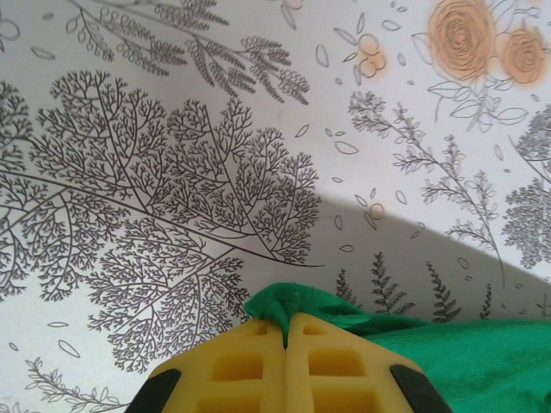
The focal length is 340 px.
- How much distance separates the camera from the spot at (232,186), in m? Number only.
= 0.130
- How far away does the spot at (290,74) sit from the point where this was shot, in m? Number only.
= 0.133
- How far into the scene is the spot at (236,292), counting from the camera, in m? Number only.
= 0.134
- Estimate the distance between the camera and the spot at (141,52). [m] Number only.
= 0.116
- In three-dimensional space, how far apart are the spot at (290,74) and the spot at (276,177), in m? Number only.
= 0.042
